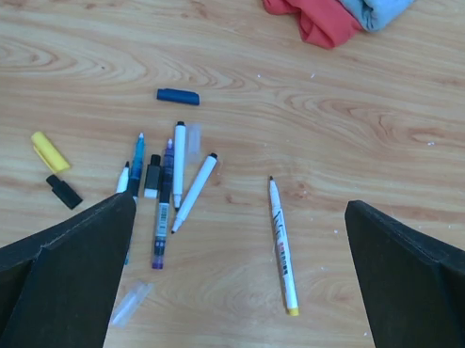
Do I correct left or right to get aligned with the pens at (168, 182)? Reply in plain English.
The lateral correction needed for the pens at (168, 182) is to the left.
